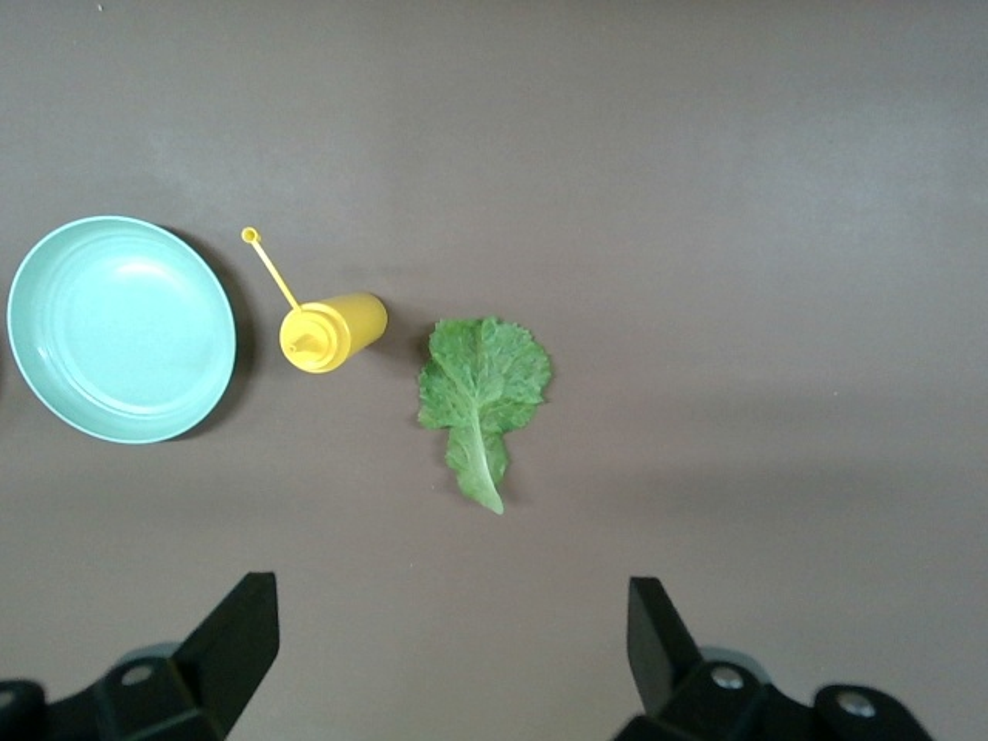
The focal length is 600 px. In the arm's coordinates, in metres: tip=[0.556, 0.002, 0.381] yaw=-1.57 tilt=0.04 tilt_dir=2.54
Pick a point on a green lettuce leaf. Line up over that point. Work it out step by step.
Green lettuce leaf: at (485, 377)
Going straight down, the gripper lands at: (490, 380)
Error right in the image ≈ -0.005 m
Error up in the image ≈ 0.002 m
Image right, in the arm's axes = (cos(yaw), sin(yaw)) = (cos(-1.57), sin(-1.57)) = (0.001, -1.000)
Image up, in the arm's axes = (-sin(yaw), cos(yaw)) = (1.000, 0.001)
Move = error right · image right + error up · image up = -0.005 · (0.001, -1.000) + 0.002 · (1.000, 0.001) = (0.002, 0.005) m
Target = tip + move = (0.556, 0.002) + (0.002, 0.005) = (0.558, 0.007) m
Distance to move = √(0.002² + 0.005²) = 0.005 m
Already lined up (within 0.02 m)? 0.005 < 0.02, so yes
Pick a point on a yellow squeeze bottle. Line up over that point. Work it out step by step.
Yellow squeeze bottle: at (324, 332)
Going straight down, the gripper lands at: (490, 380)
Error right in the image ≈ -0.103 m
Error up in the image ≈ 0.053 m
Image right, in the arm's axes = (cos(yaw), sin(yaw)) = (cos(-1.57), sin(-1.57)) = (0.001, -1.000)
Image up, in the arm's axes = (-sin(yaw), cos(yaw)) = (1.000, 0.001)
Move = error right · image right + error up · image up = -0.103 · (0.001, -1.000) + 0.053 · (1.000, 0.001) = (0.053, 0.103) m
Target = tip + move = (0.556, 0.002) + (0.053, 0.103) = (0.609, 0.105) m
Distance to move = √(0.053² + 0.103²) = 0.116 m
Already lined up (within 0.02 m)? 0.116 ≥ 0.02, so no
